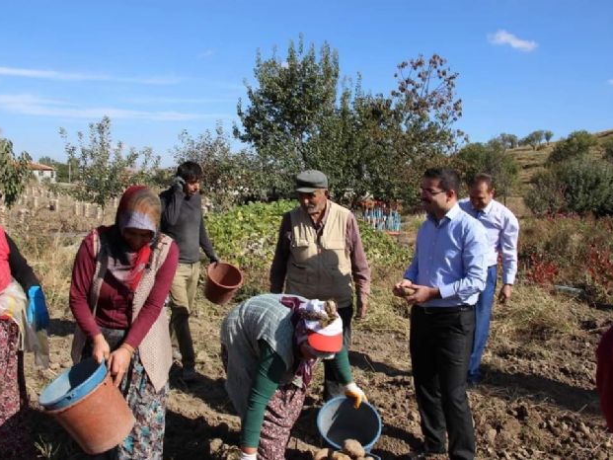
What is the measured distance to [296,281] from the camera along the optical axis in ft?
12.0

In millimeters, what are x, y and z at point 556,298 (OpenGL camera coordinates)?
(3254, -894, -7052)

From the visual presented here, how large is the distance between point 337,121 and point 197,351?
28.6 feet

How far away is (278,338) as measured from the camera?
7.61ft

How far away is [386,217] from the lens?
48.7 feet

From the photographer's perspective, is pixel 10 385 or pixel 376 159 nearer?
pixel 10 385

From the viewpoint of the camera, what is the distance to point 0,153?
895cm

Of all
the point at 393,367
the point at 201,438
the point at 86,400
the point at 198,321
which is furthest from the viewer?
the point at 198,321

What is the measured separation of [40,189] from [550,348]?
25.2m

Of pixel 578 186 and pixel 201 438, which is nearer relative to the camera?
pixel 201 438

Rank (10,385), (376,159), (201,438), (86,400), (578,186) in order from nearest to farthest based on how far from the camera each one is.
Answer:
(86,400) → (10,385) → (201,438) → (376,159) → (578,186)

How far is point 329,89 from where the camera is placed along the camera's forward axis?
15.9 meters

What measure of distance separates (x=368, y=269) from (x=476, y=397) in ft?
4.33

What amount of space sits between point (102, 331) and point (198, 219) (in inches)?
82.5

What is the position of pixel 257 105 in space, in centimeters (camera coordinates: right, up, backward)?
(-152, 384, -1662)

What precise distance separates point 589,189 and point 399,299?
1264 centimetres

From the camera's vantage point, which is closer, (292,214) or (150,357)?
(150,357)

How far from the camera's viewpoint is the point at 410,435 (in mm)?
3539

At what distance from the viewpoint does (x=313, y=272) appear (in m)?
3.56

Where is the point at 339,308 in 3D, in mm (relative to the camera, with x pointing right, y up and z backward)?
(219, -527, -3631)

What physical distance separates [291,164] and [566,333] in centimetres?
804

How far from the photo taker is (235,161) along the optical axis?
12.7m

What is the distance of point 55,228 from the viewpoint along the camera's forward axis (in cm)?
1142
